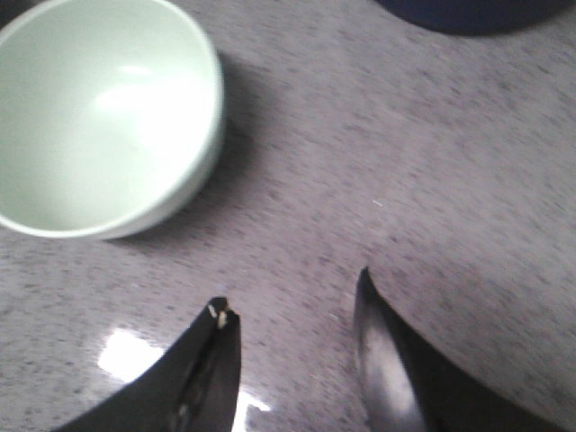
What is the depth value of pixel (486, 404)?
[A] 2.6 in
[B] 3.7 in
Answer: [A] 2.6 in
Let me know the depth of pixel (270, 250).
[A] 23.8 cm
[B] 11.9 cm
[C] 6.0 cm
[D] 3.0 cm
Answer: [A] 23.8 cm
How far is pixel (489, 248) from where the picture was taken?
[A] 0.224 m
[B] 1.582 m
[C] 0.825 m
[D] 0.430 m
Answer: [A] 0.224 m
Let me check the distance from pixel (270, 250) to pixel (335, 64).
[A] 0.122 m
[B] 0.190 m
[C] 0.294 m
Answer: [A] 0.122 m
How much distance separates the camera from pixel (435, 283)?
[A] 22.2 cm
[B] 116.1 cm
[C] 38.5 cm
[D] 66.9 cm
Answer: [A] 22.2 cm
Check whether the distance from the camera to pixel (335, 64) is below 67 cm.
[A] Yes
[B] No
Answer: [A] Yes
